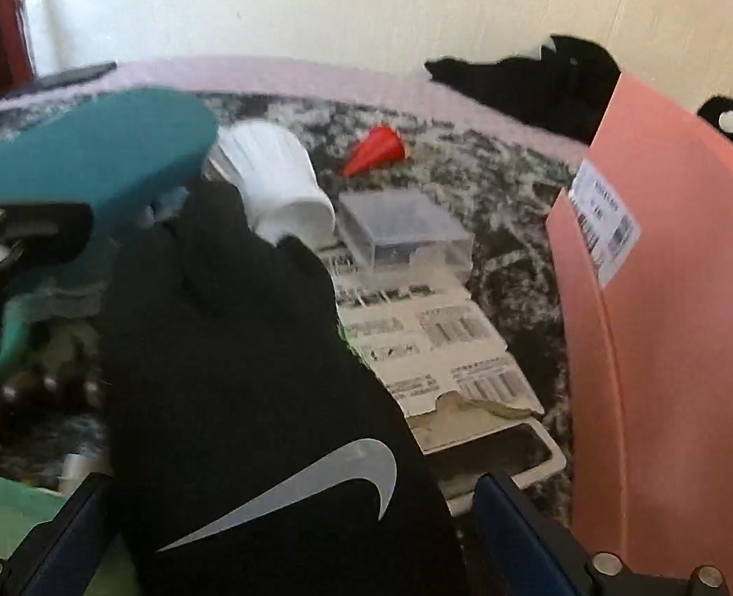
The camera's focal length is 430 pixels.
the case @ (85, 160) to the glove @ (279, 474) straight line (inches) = 5.9
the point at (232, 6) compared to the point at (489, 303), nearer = point at (489, 303)
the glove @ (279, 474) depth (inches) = 3.5
